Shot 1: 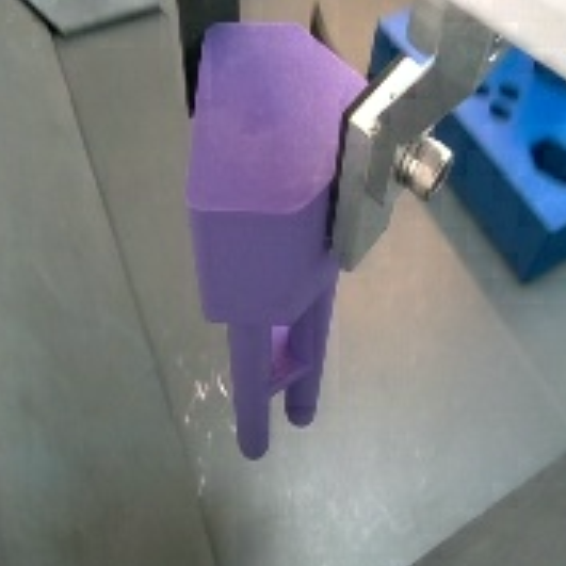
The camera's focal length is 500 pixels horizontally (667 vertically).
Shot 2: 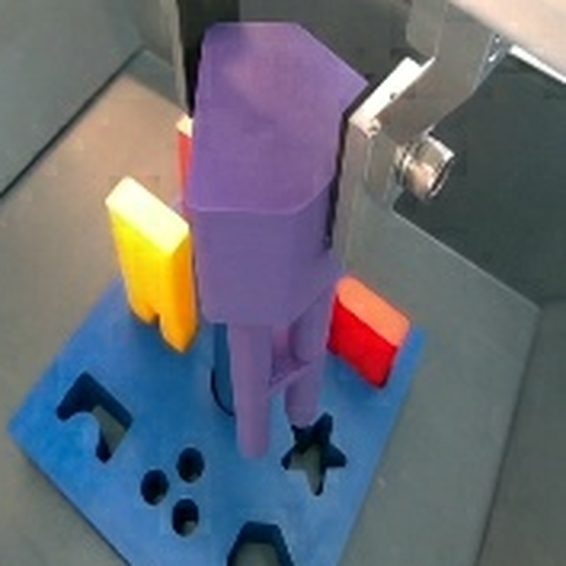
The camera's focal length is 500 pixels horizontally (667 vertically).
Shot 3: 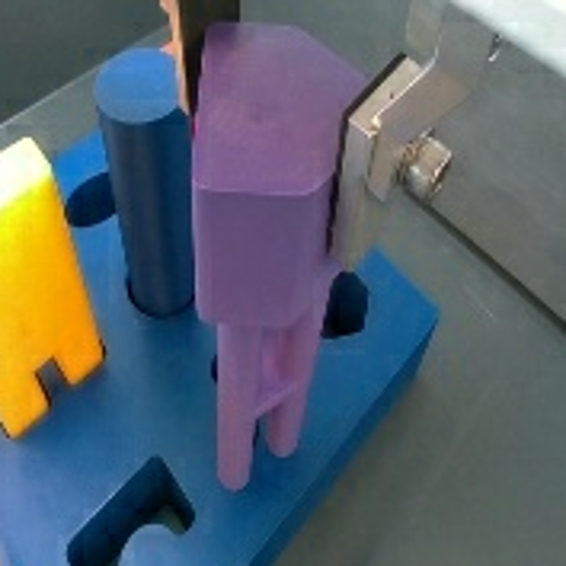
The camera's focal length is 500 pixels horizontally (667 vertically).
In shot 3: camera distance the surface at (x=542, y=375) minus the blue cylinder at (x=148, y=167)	0.128 m.
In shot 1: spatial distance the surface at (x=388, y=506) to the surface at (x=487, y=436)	0.082 m.
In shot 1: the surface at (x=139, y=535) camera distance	0.259 m.
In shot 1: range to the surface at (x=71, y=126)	0.441 m.
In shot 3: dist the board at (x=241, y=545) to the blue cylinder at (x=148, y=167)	0.130 m.
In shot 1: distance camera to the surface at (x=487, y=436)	0.349 m.
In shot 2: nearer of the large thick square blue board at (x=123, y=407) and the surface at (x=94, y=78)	The large thick square blue board at (x=123, y=407).
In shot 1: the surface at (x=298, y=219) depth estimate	0.114 m.
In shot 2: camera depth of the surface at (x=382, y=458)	0.417 m.
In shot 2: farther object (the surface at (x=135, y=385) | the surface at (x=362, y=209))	The surface at (x=135, y=385).
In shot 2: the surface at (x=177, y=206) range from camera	0.489 m.
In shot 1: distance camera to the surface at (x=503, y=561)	0.279 m.
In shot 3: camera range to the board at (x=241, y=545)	0.222 m.
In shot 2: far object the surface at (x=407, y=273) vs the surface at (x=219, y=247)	The surface at (x=407, y=273).
